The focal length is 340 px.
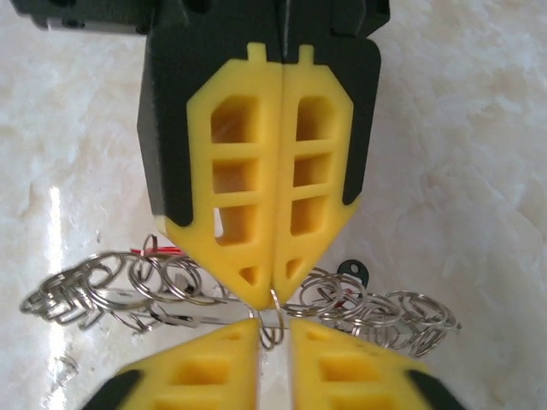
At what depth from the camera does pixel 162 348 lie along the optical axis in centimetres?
20.2

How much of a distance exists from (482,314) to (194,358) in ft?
0.769

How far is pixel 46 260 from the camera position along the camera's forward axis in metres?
0.211

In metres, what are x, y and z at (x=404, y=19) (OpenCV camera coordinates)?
(0.130, -0.188, 0.329)

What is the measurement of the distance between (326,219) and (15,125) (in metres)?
0.260

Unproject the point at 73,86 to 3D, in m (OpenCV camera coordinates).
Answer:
(-0.155, -0.094, 0.257)

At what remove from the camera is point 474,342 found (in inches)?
8.90

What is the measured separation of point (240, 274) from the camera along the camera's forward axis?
0.083 metres

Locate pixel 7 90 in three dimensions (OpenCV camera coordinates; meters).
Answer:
(-0.200, -0.088, 0.250)

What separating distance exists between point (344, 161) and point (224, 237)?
3.5 cm

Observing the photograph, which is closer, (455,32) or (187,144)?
(187,144)

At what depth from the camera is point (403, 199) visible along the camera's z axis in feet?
0.847

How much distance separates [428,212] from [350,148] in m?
0.202

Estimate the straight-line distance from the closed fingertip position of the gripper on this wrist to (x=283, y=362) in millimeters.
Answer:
129

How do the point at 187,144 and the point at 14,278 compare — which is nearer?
the point at 187,144

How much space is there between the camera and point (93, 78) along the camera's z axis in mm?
262

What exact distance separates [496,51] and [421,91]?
10.6 cm

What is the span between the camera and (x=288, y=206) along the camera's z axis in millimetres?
80

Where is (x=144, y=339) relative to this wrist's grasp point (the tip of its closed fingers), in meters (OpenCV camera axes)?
(-0.079, 0.044, 0.109)

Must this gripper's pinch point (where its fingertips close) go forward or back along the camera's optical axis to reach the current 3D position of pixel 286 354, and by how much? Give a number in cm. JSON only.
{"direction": "forward", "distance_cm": 11.6}

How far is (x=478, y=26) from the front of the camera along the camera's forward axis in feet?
1.109

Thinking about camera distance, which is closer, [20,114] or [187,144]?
[187,144]

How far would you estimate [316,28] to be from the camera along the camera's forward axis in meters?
0.068

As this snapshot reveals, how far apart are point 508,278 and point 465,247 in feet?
0.124

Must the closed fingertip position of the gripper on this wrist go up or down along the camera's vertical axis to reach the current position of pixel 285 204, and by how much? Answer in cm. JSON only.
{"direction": "up", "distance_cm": 3.6}

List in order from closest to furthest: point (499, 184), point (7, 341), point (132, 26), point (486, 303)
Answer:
1. point (132, 26)
2. point (7, 341)
3. point (486, 303)
4. point (499, 184)

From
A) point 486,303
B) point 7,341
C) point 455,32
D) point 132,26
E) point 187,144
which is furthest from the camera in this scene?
point 455,32
